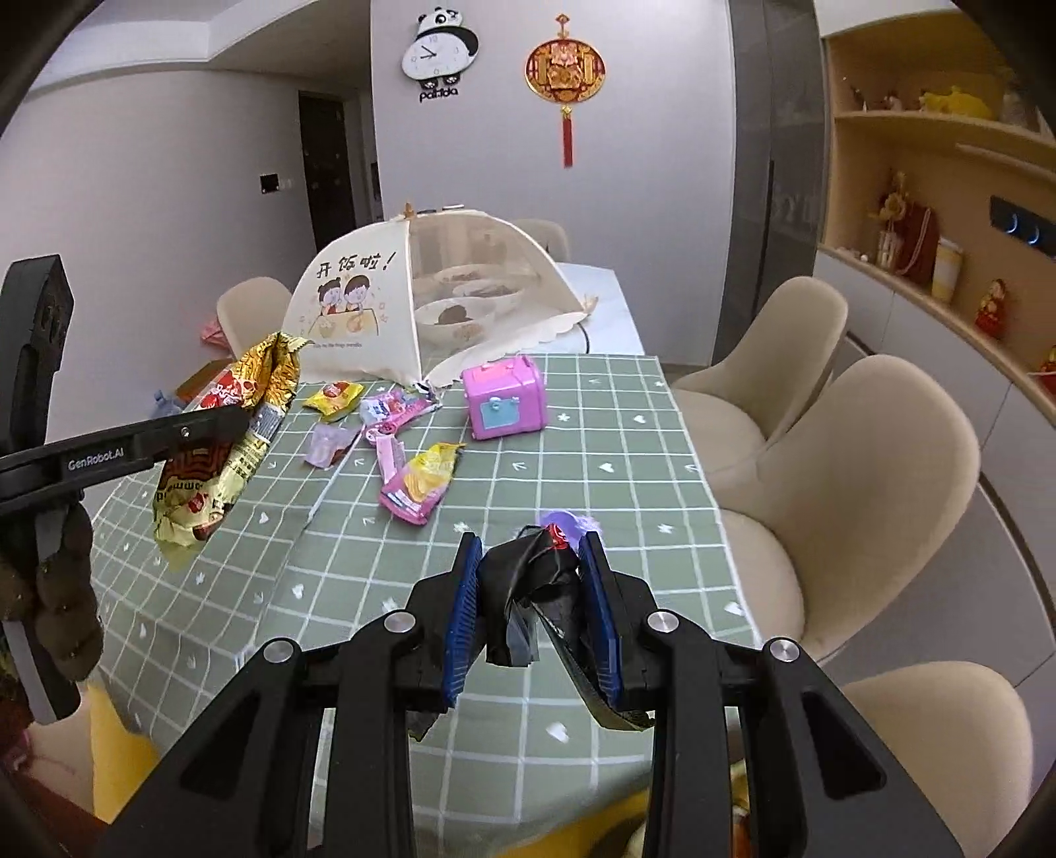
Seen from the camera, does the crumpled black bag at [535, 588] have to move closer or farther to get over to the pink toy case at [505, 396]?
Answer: Farther
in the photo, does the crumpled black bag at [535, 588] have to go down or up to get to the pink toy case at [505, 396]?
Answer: Up
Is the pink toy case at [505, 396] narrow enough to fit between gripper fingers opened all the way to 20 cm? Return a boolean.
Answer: True
